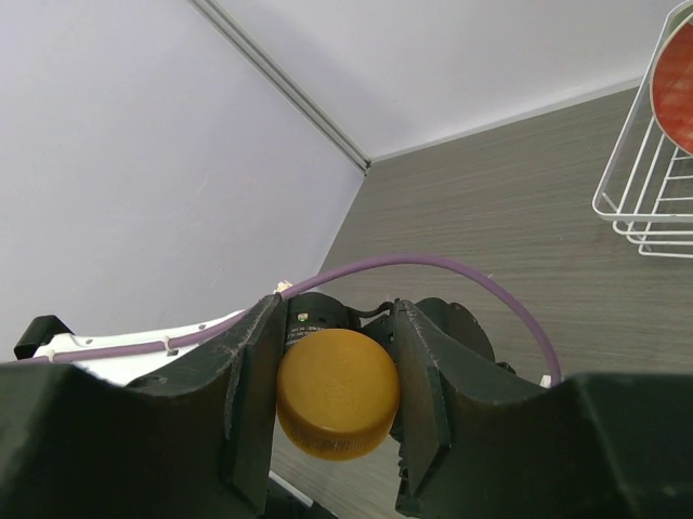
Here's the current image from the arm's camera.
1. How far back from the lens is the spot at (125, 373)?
11.7 in.
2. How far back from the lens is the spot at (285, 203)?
38.5 in.
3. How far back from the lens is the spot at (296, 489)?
25.0 in.
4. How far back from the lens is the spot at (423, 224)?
30.6 in.
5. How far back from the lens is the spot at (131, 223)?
30.4 in.
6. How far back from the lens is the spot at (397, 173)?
37.2 in.
